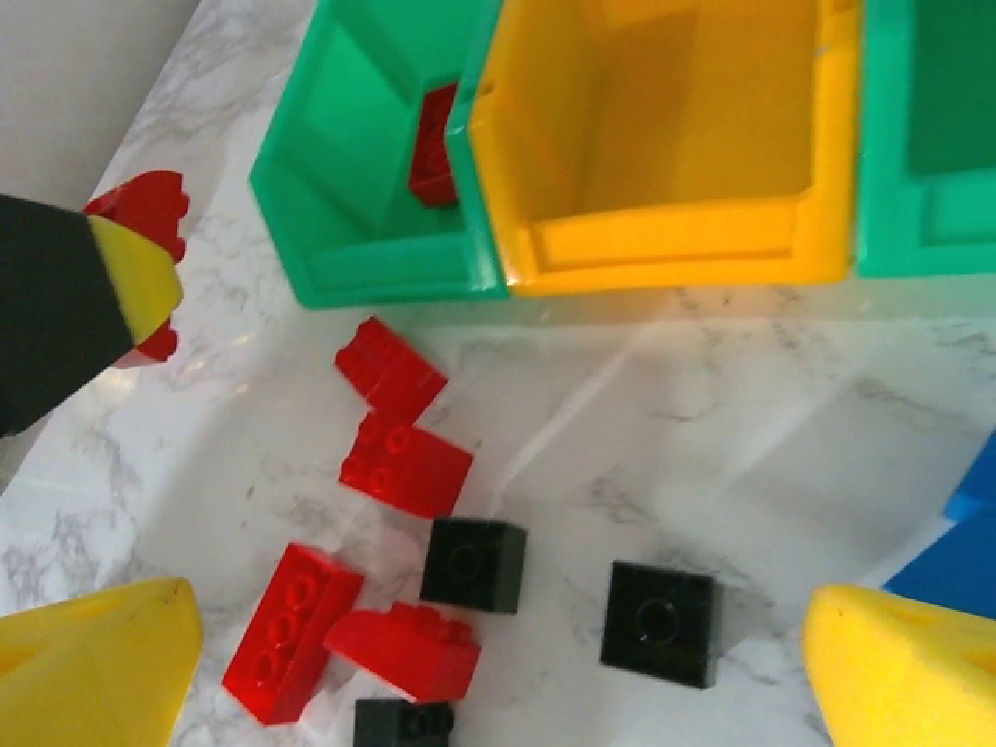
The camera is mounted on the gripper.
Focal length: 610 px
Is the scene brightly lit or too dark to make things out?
It is lit brightly enough to make things out clearly.
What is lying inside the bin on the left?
A red toy brick is lying inside it.
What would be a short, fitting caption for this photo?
Toy bricks and bins on a marbled surface
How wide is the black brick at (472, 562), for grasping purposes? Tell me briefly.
The black brick at (472, 562) is roughly 3.6 cm across.
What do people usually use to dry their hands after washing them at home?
A towel
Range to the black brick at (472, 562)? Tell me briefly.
From where the picture was taken, the black brick at (472, 562) is about 22.2 cm away.
